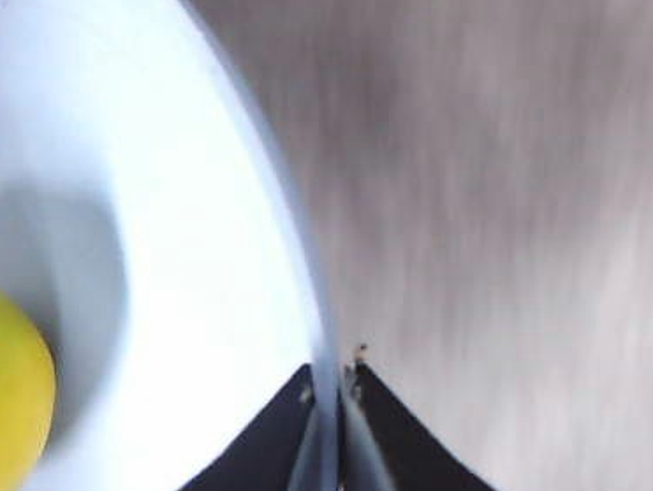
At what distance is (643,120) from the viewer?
181mm

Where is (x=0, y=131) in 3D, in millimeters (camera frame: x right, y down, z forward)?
(-75, -26, 184)

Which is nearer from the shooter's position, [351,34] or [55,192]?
[55,192]

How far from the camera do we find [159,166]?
0.532 ft

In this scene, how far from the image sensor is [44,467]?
0.653 feet

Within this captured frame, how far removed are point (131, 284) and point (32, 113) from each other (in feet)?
0.144

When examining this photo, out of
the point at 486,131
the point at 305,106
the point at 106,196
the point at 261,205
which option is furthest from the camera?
the point at 305,106

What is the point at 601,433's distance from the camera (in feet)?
0.648

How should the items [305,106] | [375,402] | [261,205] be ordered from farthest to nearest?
1. [305,106]
2. [261,205]
3. [375,402]

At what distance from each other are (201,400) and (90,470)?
1.62 inches

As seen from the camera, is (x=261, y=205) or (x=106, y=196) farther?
(x=106, y=196)

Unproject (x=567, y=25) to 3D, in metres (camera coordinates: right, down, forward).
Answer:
(0.057, -0.052, 0.185)

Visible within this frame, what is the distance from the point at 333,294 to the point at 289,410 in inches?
4.73

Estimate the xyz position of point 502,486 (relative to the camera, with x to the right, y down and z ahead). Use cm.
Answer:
(4.7, 6.4, 21.3)

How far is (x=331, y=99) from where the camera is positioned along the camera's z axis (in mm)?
219

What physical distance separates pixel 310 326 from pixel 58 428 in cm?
10.7

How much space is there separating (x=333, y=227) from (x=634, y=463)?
0.323 ft

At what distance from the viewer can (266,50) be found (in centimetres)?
22.6

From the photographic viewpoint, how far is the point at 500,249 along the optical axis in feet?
0.665

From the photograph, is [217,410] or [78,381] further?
[78,381]

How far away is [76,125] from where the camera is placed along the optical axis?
172 mm

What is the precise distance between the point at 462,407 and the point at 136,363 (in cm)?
8.9

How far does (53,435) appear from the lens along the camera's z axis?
19.8 centimetres
